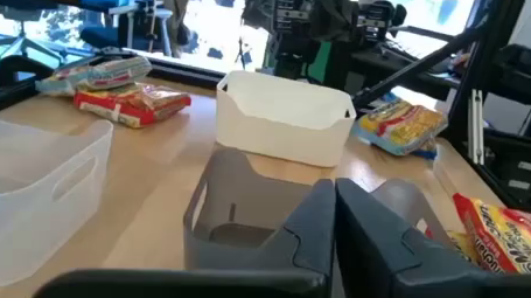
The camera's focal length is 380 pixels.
the red Maruchan noodle packet near [522, 243] along-axis offset from the jaw tips = 18.8 cm
lateral and vertical TCP move to the red Maruchan noodle packet near [522, 243] = 19.4 cm right; 16.0 cm down
